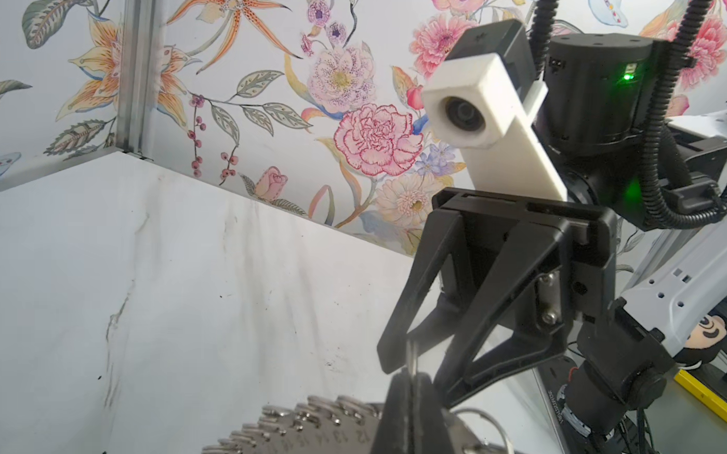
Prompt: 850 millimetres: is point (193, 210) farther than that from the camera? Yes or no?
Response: no

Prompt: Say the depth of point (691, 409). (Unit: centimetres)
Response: 51.6 centimetres

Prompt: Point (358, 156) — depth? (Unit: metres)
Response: 0.656 metres

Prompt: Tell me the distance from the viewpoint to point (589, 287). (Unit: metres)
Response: 0.161 metres

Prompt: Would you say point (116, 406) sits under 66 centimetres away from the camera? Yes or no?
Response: yes

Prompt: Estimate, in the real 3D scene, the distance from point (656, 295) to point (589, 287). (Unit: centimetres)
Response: 29.1 centimetres

